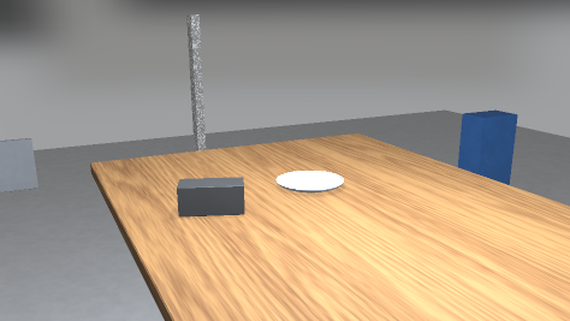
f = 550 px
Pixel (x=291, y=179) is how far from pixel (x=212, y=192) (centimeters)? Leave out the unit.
26
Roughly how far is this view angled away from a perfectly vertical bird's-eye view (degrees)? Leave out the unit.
75
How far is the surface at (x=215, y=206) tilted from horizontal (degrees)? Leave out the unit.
90
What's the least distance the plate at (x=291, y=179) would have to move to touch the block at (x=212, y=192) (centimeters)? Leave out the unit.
10
